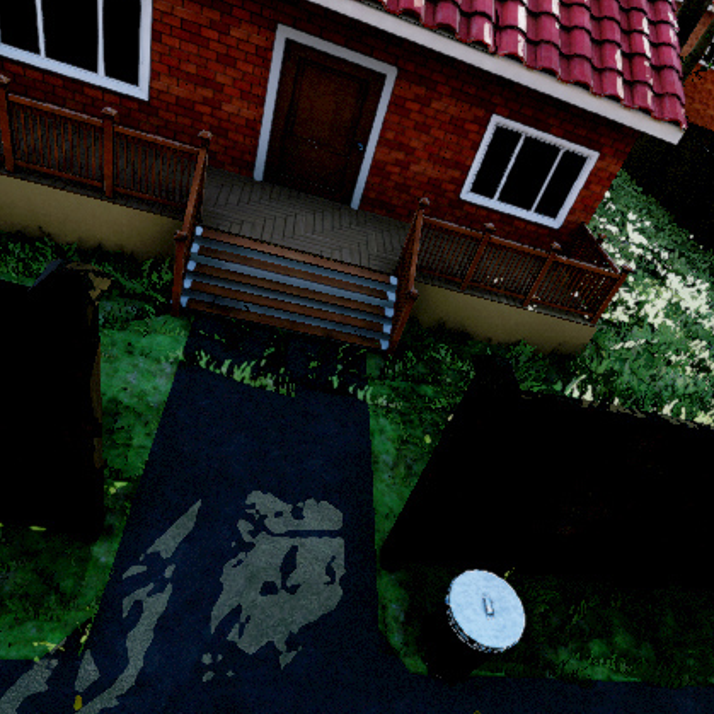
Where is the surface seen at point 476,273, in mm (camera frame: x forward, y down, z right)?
(8321, -1252, 1856)

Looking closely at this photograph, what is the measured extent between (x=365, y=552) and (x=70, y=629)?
2500 mm

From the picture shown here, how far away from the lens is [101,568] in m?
4.62

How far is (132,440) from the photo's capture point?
563 centimetres

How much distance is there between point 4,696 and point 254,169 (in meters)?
7.69

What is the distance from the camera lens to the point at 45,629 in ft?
13.7

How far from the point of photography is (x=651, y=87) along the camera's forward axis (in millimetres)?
8273

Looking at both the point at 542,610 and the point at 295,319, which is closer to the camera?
the point at 542,610

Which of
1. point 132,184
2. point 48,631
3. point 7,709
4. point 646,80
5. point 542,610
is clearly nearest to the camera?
point 7,709

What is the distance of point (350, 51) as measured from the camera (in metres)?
8.24

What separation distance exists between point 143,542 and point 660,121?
8.99 metres

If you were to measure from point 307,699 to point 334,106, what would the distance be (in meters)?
7.99

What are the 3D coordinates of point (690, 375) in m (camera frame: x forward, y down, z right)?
(10.16, 0.38, 6.60)

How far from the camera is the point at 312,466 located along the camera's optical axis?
5949mm

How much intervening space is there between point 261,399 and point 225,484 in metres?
1.30

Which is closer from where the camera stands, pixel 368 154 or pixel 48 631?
pixel 48 631

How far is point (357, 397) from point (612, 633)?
13.0ft

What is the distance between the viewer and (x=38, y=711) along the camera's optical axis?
12.4 feet

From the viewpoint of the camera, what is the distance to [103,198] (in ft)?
24.7

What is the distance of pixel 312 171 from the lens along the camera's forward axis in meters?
9.36

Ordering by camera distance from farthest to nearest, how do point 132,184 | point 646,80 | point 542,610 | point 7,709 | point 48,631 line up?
point 646,80 → point 132,184 → point 542,610 → point 48,631 → point 7,709

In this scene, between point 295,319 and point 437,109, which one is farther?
point 437,109

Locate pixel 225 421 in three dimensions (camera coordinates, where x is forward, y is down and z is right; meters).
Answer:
(6.12, 0.74, -1.41)
